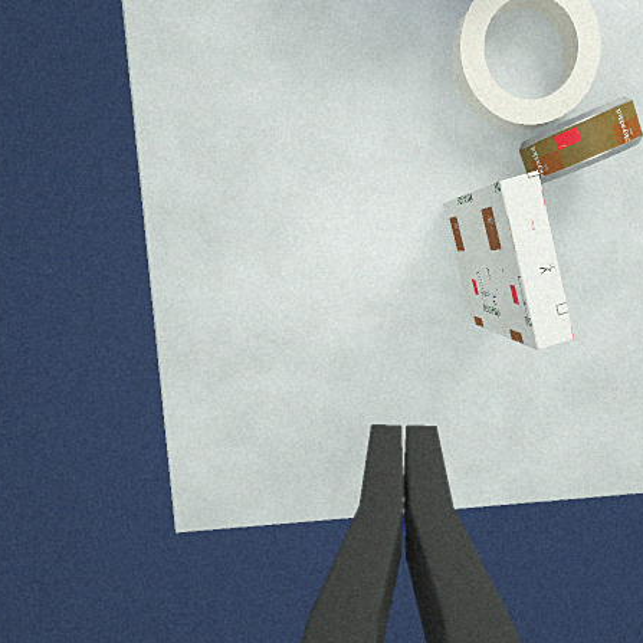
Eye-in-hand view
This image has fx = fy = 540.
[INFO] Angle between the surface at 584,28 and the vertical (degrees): 89
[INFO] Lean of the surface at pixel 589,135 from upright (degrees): 72
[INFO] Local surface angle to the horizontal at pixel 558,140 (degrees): 45
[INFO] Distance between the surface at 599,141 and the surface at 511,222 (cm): 11.5
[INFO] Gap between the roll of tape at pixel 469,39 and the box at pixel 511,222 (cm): 5.9
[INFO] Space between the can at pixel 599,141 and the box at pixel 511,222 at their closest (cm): 3.8
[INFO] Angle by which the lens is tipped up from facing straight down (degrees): 7
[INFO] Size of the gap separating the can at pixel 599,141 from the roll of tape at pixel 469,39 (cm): 0.7
